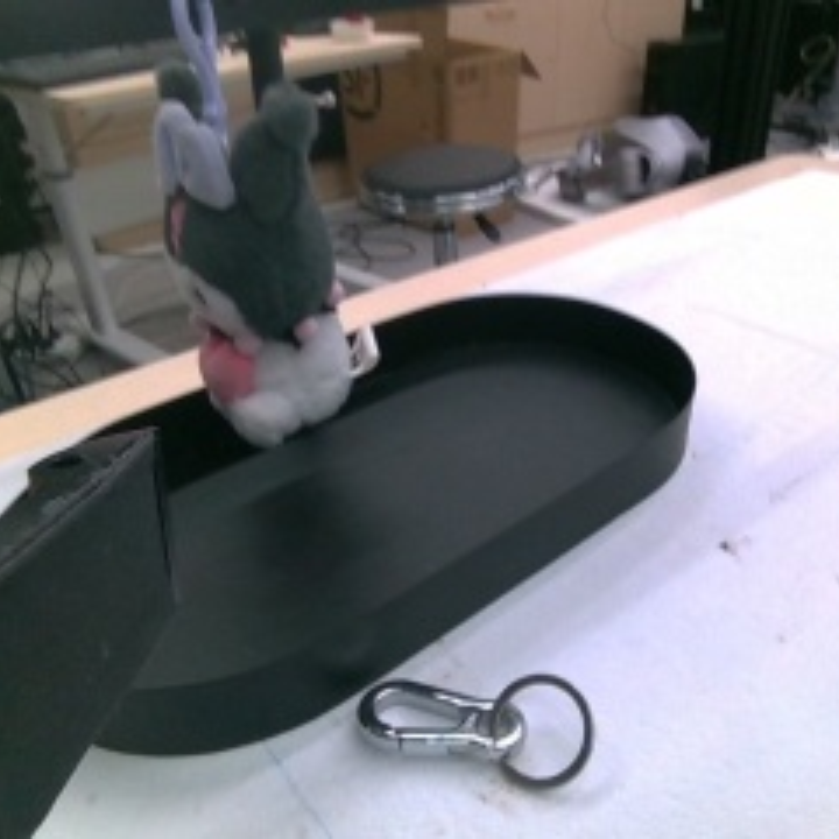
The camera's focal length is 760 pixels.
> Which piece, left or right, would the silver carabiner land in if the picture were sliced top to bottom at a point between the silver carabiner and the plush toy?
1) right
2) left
1)
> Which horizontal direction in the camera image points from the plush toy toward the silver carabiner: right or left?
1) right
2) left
1)
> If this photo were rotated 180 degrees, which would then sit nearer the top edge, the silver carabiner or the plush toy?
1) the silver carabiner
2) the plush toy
1)
